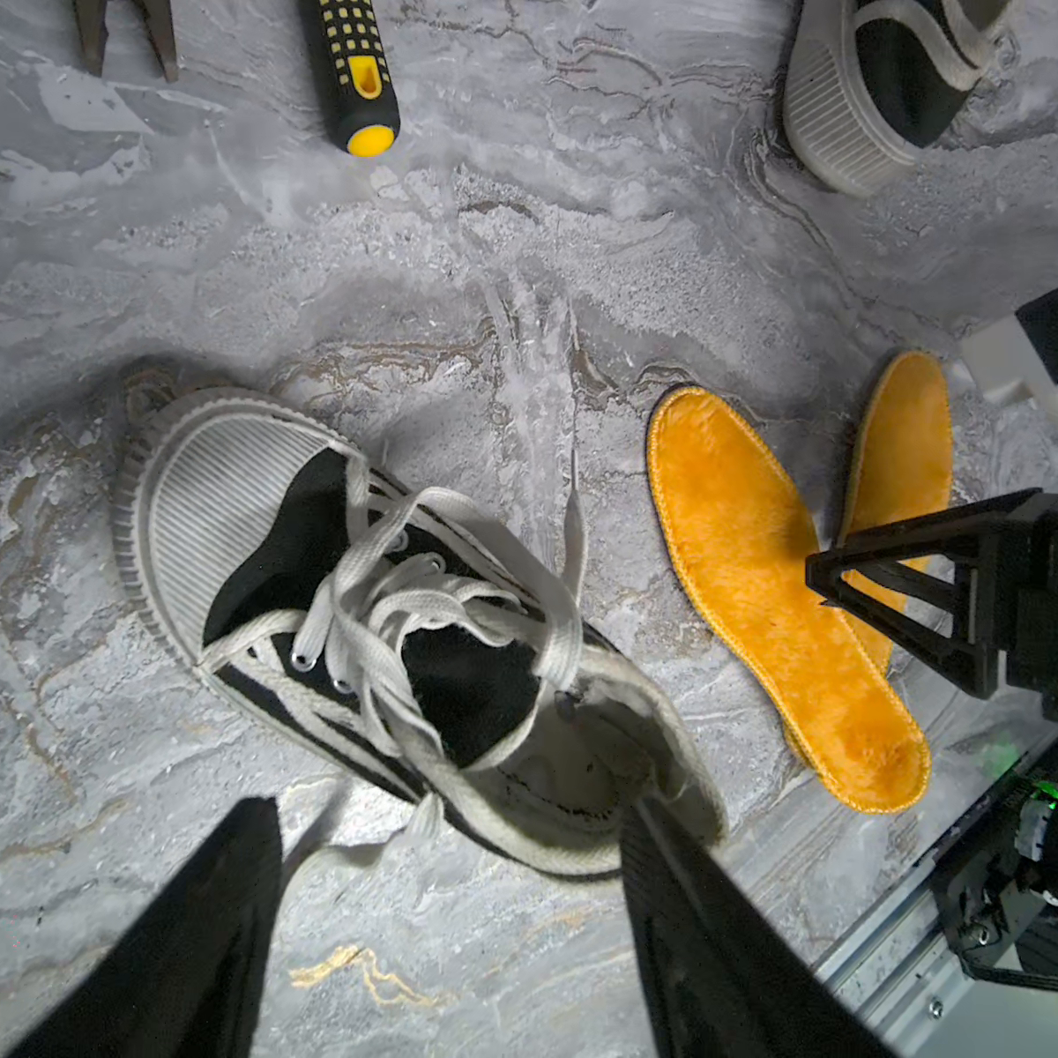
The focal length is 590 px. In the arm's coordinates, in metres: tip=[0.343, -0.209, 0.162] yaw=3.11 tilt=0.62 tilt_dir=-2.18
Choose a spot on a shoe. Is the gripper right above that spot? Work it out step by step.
Shoe: at (359, 607)
Where the gripper would land: (355, 701)
Error right in the picture ≈ 0.001 m
Error up in the picture ≈ 0.024 m
Picture right, in the arm's axes = (cos(yaw), sin(yaw)) = (cos(3.11), sin(3.11)) = (-1.000, 0.032)
Picture up, in the arm's axes = (-sin(yaw), cos(yaw)) = (-0.032, -1.000)
Move = error right × picture right + error up × picture up = 0.001 × (-1.000, 0.032) + 0.024 × (-0.032, -1.000) = (-0.002, -0.024) m
Target = tip + move = (0.343, -0.209) + (-0.002, -0.024) = (0.341, -0.233) m
Distance to move = √((-0.002)² + (-0.024)²) = 0.024 m
Lined up (within 0.02 m)? 0.024 ≥ 0.02, so no
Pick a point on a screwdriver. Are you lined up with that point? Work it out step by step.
Screwdriver: at (347, 53)
Where the gripper would land: (355, 701)
Error right in the picture ≈ 0.006 m
Error up in the picture ≈ 0.205 m
Picture right, in the arm's axes = (cos(yaw), sin(yaw)) = (cos(3.11), sin(3.11)) = (-1.000, 0.032)
Picture up, in the arm's axes = (-sin(yaw), cos(yaw)) = (-0.032, -1.000)
Move = error right × picture right + error up × picture up = 0.006 × (-1.000, 0.032) + 0.205 × (-0.032, -1.000) = (-0.013, -0.205) m
Target = tip + move = (0.343, -0.209) + (-0.013, -0.205) = (0.330, -0.414) m
Distance to move = √((-0.013)² + (-0.205)²) = 0.205 m
Lined up (within 0.02 m)? 0.205 ≥ 0.02, so no
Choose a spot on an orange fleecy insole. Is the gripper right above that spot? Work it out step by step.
Orange fleecy insole: at (729, 504)
Where the gripper would land: (355, 701)
Error right in the picture ≈ 0.203 m
Error up in the picture ≈ 0.054 m
Picture right, in the arm's axes = (cos(yaw), sin(yaw)) = (cos(3.11), sin(3.11)) = (-1.000, 0.032)
Picture up, in the arm's axes = (-sin(yaw), cos(yaw)) = (-0.032, -1.000)
Move = error right × picture right + error up × picture up = 0.203 × (-1.000, 0.032) + 0.054 × (-0.032, -1.000) = (-0.205, -0.048) m
Target = tip + move = (0.343, -0.209) + (-0.205, -0.048) = (0.138, -0.257) m
Distance to move = √((-0.205)² + (-0.048)²) = 0.211 m
Lined up (within 0.02 m)? 0.211 ≥ 0.02, so no
